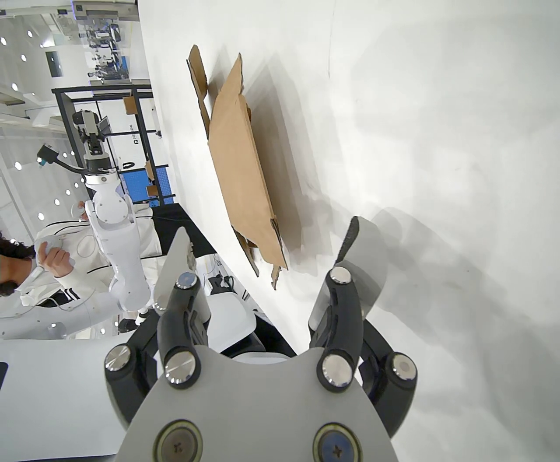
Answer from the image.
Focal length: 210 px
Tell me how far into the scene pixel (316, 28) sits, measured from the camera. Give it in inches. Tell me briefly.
I'd estimate 4.4 inches.
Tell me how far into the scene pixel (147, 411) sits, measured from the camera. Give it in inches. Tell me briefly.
Approximately 1.9 inches.
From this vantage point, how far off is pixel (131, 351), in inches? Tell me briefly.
2.8 inches.
